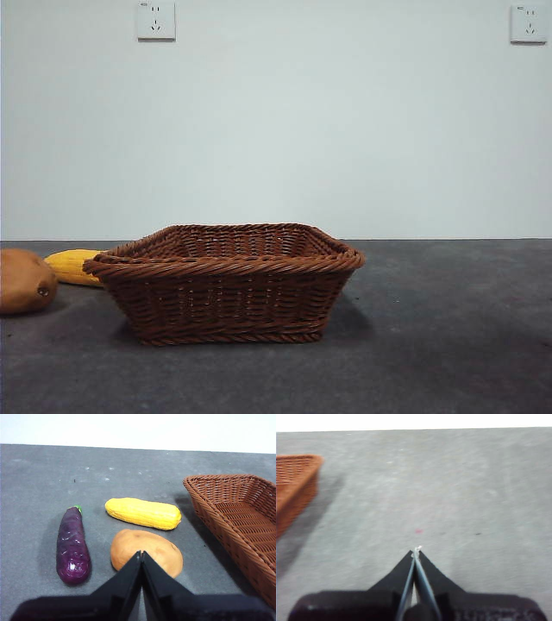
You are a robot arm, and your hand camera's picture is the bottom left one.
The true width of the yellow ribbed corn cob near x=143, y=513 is 4 cm.
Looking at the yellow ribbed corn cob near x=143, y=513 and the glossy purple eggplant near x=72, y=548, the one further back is the yellow ribbed corn cob.
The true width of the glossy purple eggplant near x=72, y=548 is 4 cm.
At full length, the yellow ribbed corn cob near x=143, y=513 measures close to 14 cm.
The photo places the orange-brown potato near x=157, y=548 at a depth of 23 cm.
